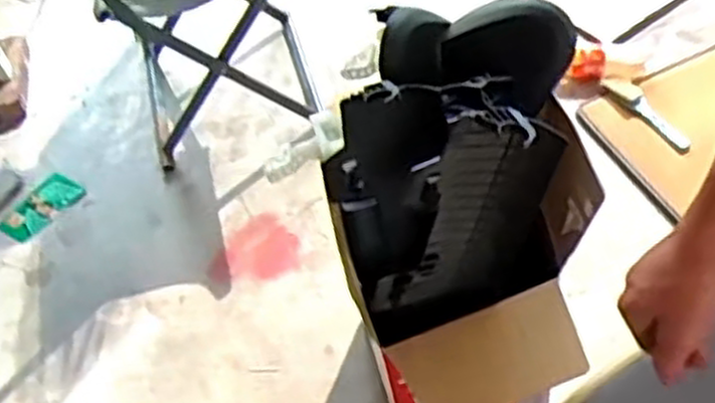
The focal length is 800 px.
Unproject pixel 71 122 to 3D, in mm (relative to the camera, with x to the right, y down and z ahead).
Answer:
(-541, -150, 1517)

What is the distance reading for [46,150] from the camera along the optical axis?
4.764 feet

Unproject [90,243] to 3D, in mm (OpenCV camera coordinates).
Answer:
(-465, 73, 1390)

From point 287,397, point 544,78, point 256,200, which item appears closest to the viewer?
point 544,78

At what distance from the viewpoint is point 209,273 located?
4.463 feet

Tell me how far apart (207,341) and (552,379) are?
626mm

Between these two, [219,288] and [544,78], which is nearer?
[544,78]

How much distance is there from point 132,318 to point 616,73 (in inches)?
39.94

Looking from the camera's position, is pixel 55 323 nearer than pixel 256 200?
Yes

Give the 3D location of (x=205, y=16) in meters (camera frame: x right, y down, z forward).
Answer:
(-0.241, -0.294, 1.277)

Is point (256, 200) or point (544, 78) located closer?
point (544, 78)

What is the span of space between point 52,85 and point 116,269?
16.92 inches

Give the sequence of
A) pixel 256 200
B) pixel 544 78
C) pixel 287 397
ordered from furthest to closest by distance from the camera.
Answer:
pixel 256 200 → pixel 287 397 → pixel 544 78

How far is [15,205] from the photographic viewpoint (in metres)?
1.41

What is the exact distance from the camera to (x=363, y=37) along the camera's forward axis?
1.84m

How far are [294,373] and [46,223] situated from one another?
20.60 inches

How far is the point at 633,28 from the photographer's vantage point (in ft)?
5.62

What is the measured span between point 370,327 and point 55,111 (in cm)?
93.9

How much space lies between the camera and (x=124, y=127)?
1.51 metres

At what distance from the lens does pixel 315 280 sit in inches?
53.95

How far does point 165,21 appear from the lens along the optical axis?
4.040ft

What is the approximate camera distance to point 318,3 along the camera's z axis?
1819mm

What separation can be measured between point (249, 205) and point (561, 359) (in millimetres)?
741
